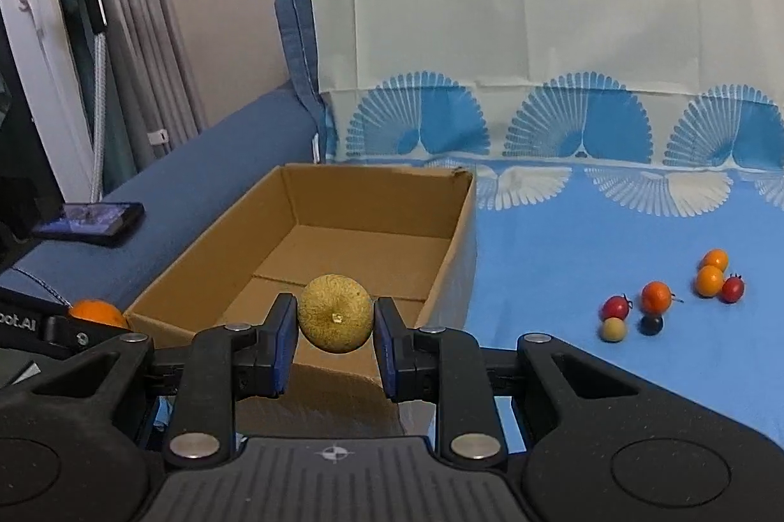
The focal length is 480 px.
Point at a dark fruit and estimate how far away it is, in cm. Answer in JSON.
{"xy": [650, 324], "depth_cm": 42.1}
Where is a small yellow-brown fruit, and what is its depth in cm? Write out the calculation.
Position in the image: (335, 307)
Endpoints: (335, 275), (335, 353)
Size in pixels = 353 - 275 = 78 px
True size ~ 2.3 cm
Distance from the camera = focal length * true size / size in pixels = 480 * 2.3 / 78 = 14.2 cm
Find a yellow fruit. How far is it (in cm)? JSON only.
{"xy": [612, 330], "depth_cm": 43.1}
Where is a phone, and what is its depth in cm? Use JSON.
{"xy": [101, 224], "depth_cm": 52.1}
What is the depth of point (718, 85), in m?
0.599
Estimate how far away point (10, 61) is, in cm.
108.6
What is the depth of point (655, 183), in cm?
65.5
